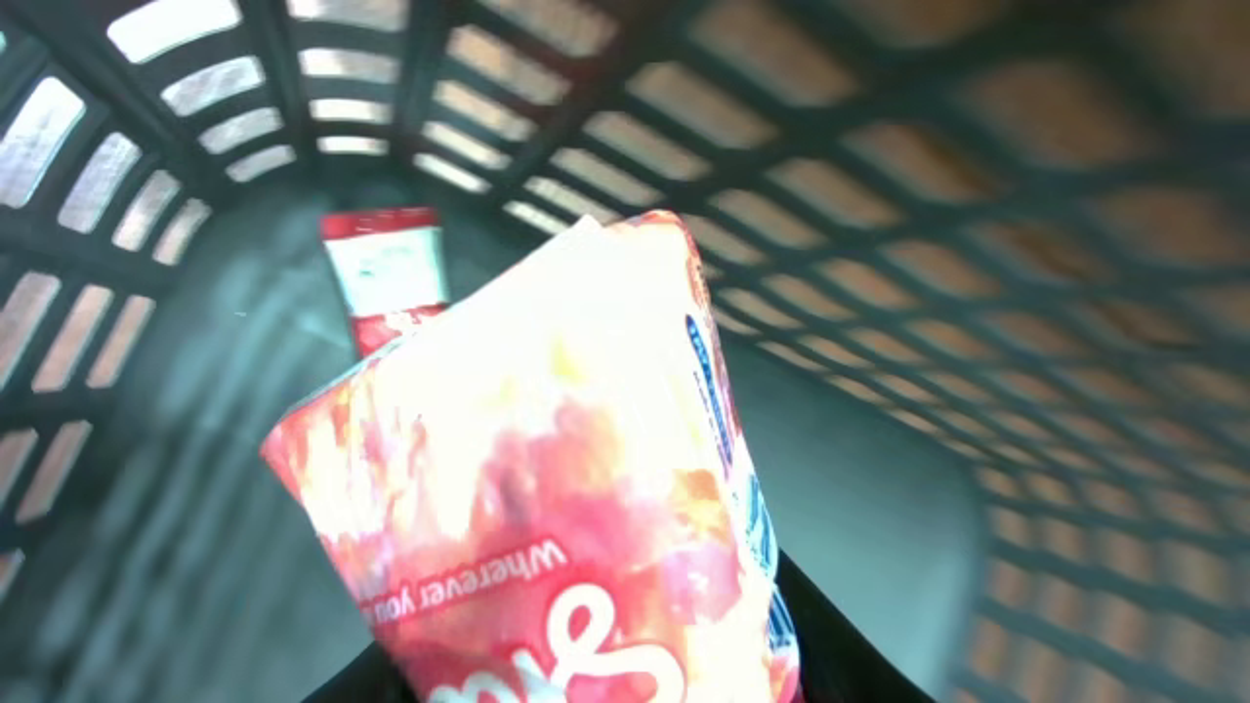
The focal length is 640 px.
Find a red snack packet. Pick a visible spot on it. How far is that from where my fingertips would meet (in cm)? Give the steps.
Where the fingertips would meet: at (620, 578), depth ≈ 9.5 cm
Red snack packet: at (383, 243), depth ≈ 20.7 cm
Ahead = object depth - fingertip depth = 20.7 - 9.5 = 11.2 cm
Right of the fingertips ≈ -7.9 cm
Down from the fingertips ≈ -7.0 cm
Total distance = √(ahead² + right² + down²) = √(11.2² + (-7.9)² + (-7.0)²) = 15.4 cm
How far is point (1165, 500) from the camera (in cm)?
24.8
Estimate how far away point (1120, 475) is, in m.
0.248
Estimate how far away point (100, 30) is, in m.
0.102
